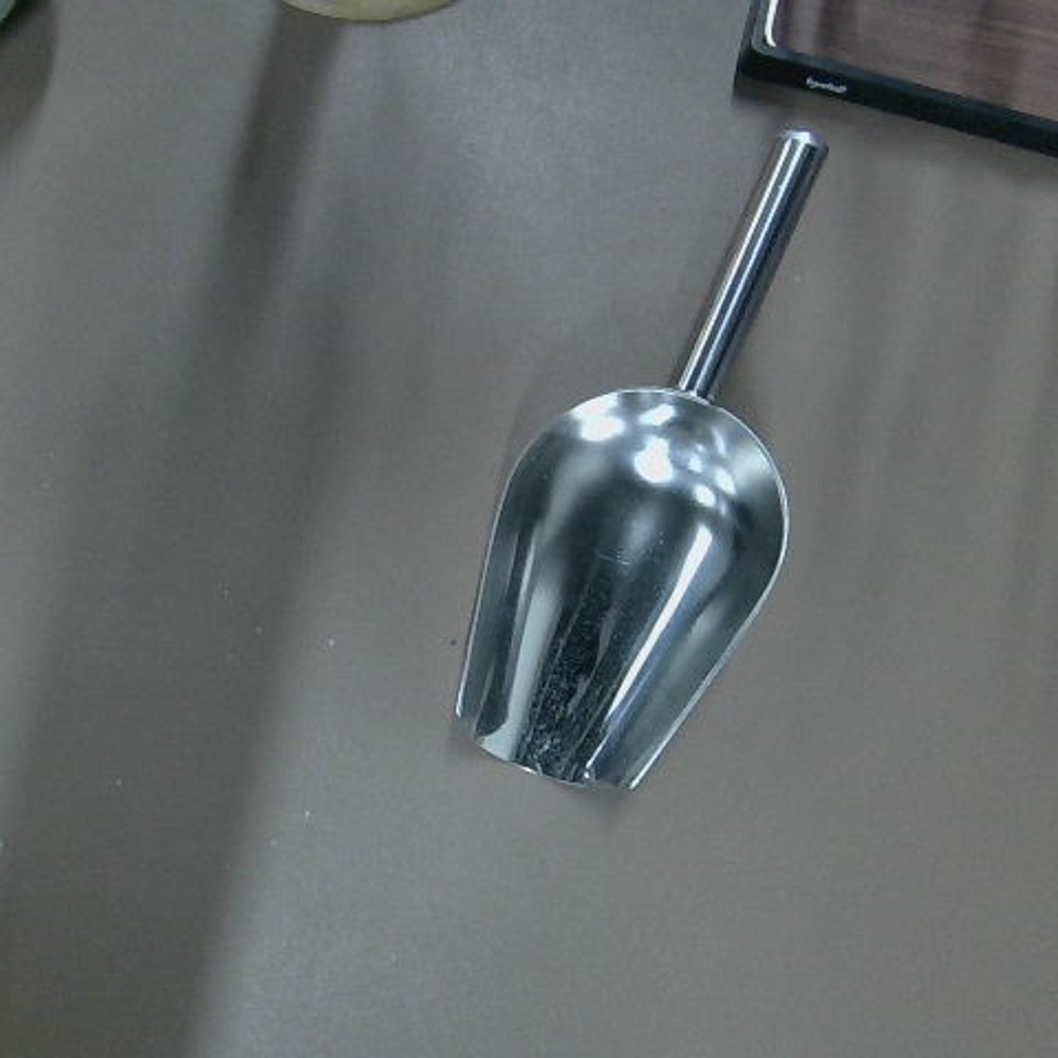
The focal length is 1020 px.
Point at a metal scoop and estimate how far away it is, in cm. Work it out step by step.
Pixel: (640, 534)
Edge pixels: (587, 401), (786, 531)
Size in the image = sqrt((786 - 587)^2 + (531 - 401)^2) = 238 px
Physical size ≈ 8.1 cm
Depth = focal length * physical size / size in the image = 1020 * 8.1 / 238 = 34.7 cm
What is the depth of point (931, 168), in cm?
39.5
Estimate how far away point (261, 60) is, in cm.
38.9
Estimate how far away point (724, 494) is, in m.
0.350
